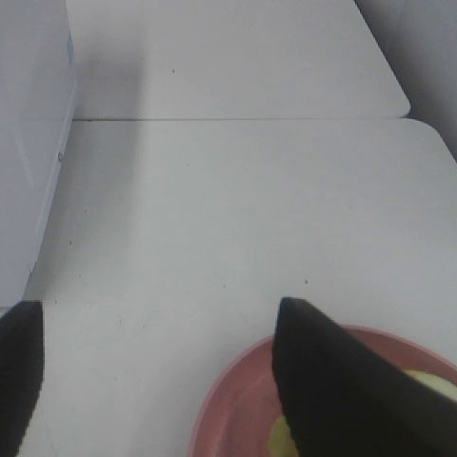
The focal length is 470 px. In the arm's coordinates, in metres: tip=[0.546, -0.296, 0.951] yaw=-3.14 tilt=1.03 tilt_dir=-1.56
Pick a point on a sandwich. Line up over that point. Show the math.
Sandwich: at (281, 438)
Going straight down, the gripper lands: below the image
Error right in the image ≈ 0.078 m
Error up in the image ≈ 0.023 m
Image right, in the arm's axes = (cos(yaw), sin(yaw)) = (cos(-3.14), sin(-3.14)) = (-1.000, -0.002)
Image up, in the arm's axes = (-sin(yaw), cos(yaw)) = (0.002, -1.000)
Move = error right × image right + error up × image up = 0.078 × (-1.000, -0.002) + 0.023 × (0.002, -1.000) = (-0.078, -0.023) m
Goal = tip + move = (0.546, -0.296) + (-0.078, -0.023) = (0.468, -0.319) m
Distance to move = √((-0.078)² + (-0.023)²) = 0.081 m
Lined up already (within 0.02 m)? 0.081 ≥ 0.02, so no
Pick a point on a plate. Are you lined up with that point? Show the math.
Plate: at (235, 411)
Going straight down, the gripper lands: below the image
Error right in the image ≈ 0.053 m
Error up in the image ≈ 0.040 m
Image right, in the arm's axes = (cos(yaw), sin(yaw)) = (cos(-3.14), sin(-3.14)) = (-1.000, -0.002)
Image up, in the arm's axes = (-sin(yaw), cos(yaw)) = (0.002, -1.000)
Move = error right × image right + error up × image up = 0.053 × (-1.000, -0.002) + 0.040 × (0.002, -1.000) = (-0.053, -0.040) m
Goal = tip + move = (0.546, -0.296) + (-0.053, -0.040) = (0.493, -0.336) m
Distance to move = √((-0.053)² + (-0.040)²) = 0.066 m
Lined up (within 0.02 m)? 0.066 ≥ 0.02, so no
